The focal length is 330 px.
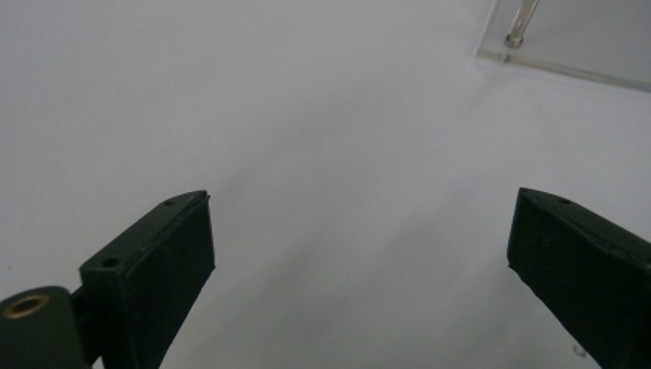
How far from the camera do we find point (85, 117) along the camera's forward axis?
11.14 inches
